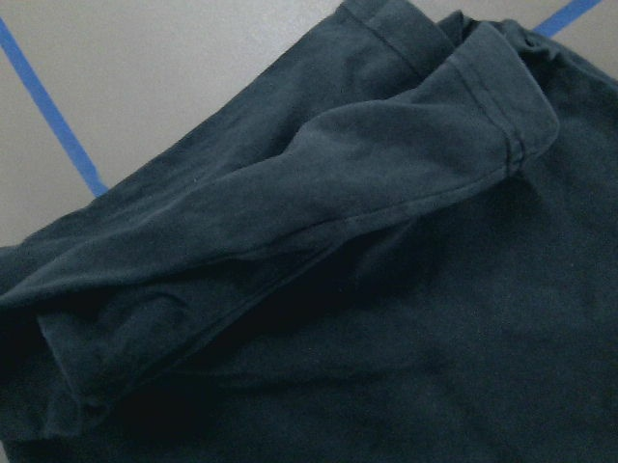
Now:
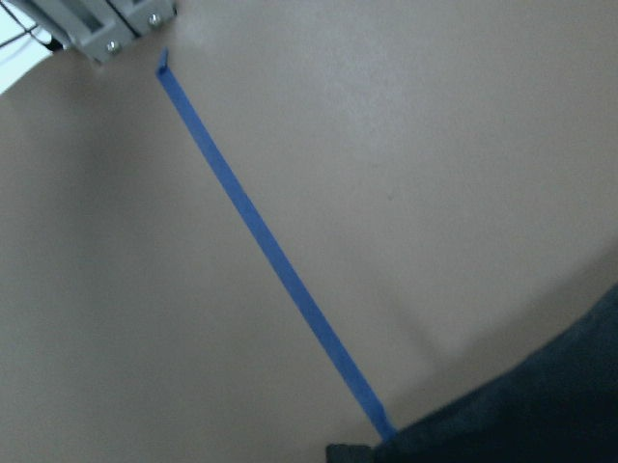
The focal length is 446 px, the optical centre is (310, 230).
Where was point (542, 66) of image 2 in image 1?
out of view
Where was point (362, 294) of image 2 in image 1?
[85, 78]
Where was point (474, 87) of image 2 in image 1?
out of view
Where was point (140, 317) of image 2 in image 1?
out of view
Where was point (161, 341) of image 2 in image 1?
out of view
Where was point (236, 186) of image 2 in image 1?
out of view
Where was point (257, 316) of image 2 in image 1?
out of view
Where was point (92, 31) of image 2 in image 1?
out of view
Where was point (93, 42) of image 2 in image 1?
out of view
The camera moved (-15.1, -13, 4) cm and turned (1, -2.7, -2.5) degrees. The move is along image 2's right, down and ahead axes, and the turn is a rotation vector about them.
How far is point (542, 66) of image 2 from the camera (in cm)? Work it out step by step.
In image 1: out of view, so can't triangulate
Depth by eye ≈ 25.5 cm
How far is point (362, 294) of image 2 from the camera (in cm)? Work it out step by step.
In image 1: (85, 78)
Lens distortion: small
Without the rotation = (85, 78) rotated by (-1, 2.7, 2.5) degrees = (118, 81)
Disparity in x = 118 - 362 = -244 px
Pixels from centre = 118 - 310 = -192 px
Depth = (focal length * move right - pixels from centre * move ahead) / disparity = (446 * (-15.1) - (-192) * 4) / (-244) = (-6734.6 - (-768)) / (-244) = -5966.6 / (-244) = 24.5 cm
